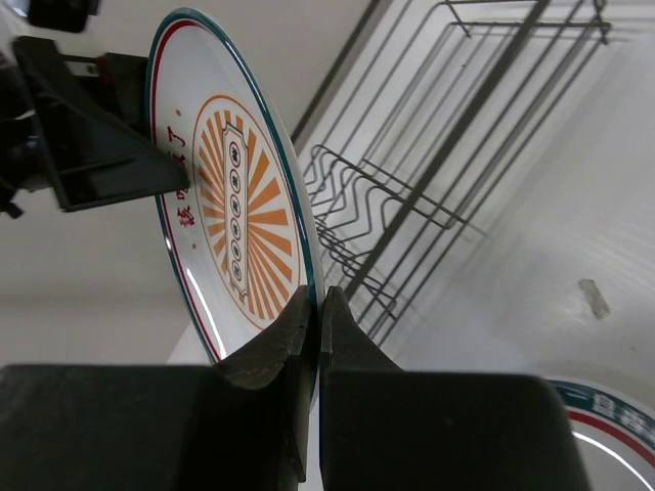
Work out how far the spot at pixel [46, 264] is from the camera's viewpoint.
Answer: 66 centimeters
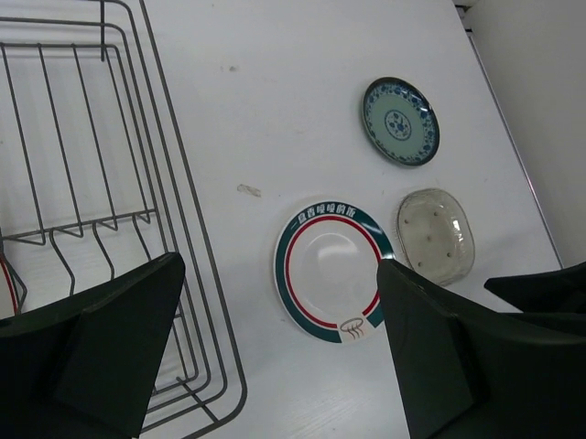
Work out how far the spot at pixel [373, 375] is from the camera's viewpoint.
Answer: 45 centimeters
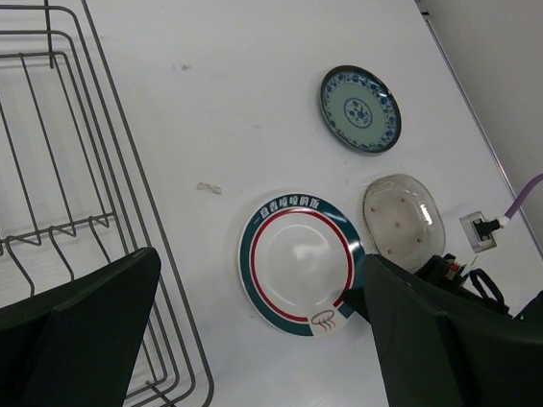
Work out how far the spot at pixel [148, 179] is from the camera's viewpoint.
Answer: 43 centimeters
